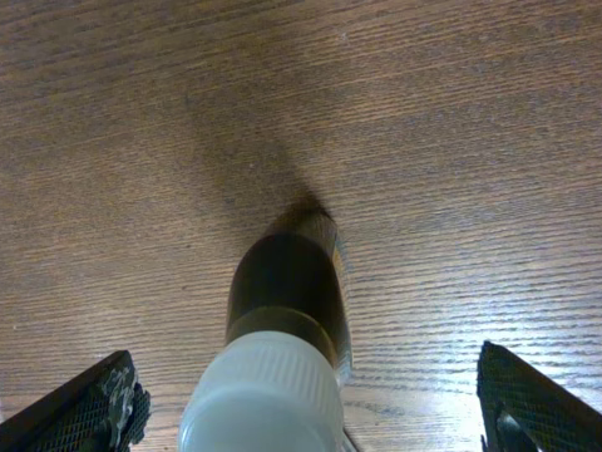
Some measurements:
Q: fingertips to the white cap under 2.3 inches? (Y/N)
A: Y
